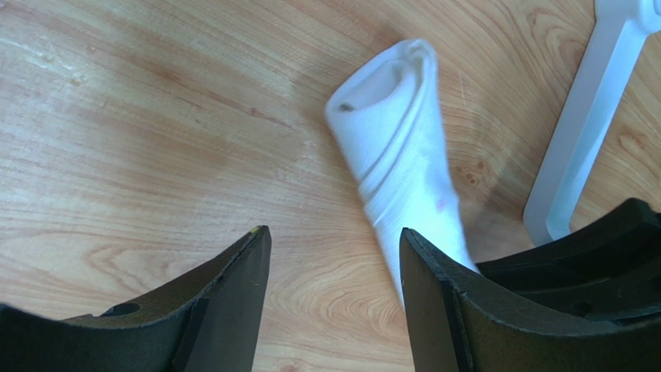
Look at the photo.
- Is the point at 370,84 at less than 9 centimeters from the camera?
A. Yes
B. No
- B
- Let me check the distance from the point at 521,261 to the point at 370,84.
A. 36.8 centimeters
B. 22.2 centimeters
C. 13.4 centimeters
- C
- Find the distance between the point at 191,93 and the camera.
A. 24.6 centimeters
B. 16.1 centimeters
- B
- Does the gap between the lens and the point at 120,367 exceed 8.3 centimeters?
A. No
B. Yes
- A
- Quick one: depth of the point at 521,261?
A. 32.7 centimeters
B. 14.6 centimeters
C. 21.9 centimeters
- C
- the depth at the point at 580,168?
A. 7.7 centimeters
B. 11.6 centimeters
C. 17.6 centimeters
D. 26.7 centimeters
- D
